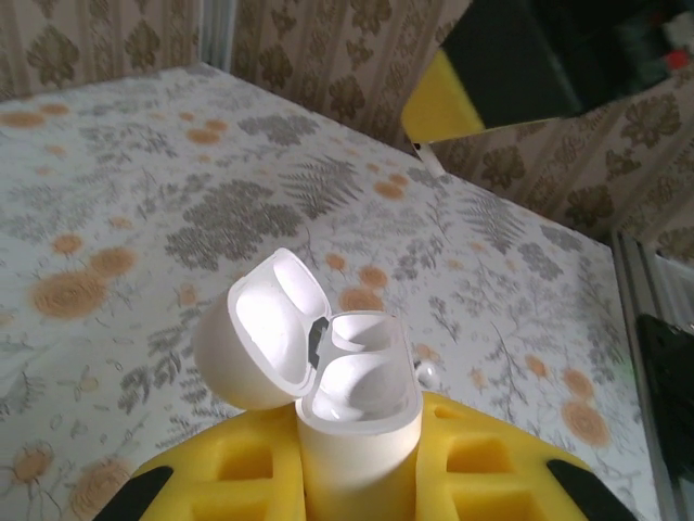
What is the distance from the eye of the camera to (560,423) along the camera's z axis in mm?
327

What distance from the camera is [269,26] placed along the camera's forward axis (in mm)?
705

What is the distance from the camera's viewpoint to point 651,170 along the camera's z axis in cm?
58.4

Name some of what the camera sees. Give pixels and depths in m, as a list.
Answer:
- white charging case [360, 417]: 0.069 m

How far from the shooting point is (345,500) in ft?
0.214

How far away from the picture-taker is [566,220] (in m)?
0.663

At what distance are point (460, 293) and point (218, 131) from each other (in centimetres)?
36.1

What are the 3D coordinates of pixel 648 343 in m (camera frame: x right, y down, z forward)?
(0.306, 0.084, 0.429)

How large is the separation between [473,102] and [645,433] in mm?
338

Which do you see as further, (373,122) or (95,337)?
(373,122)

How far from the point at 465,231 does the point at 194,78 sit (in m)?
0.473

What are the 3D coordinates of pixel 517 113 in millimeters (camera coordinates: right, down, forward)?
(61, -54, 153)

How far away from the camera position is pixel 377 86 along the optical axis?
0.680 meters

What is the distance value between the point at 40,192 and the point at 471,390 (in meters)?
0.399

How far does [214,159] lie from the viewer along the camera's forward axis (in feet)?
1.587

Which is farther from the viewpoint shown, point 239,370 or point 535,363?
point 535,363

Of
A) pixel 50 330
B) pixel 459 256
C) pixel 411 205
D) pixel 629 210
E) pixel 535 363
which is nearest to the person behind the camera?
pixel 50 330

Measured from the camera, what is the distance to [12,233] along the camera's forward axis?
0.321m
